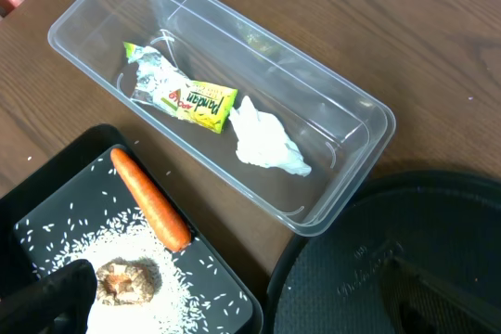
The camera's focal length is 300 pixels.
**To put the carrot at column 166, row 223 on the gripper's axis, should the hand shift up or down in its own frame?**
down

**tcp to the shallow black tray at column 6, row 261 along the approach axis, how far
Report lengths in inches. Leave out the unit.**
6.8

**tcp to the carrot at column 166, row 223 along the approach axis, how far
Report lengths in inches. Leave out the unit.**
7.2

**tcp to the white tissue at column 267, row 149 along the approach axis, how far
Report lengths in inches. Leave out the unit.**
8.7

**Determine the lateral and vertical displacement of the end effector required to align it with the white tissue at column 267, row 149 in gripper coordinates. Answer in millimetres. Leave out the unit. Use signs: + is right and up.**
31, -50

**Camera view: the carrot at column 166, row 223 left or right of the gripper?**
left

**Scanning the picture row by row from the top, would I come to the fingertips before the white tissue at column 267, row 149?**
no

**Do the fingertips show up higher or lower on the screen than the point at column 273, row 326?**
higher

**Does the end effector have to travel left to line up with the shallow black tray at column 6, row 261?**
yes

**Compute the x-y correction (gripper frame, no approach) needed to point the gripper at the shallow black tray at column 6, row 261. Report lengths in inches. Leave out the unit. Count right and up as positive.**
-9.9, -6.4

